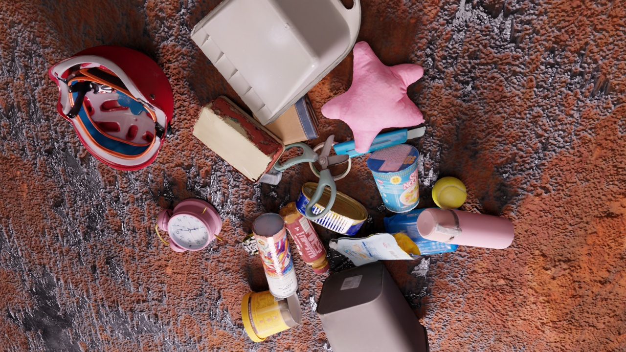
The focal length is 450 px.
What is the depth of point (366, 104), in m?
0.770
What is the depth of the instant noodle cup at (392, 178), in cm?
87.0
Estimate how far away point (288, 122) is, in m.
0.862
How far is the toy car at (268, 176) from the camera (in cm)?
94.2
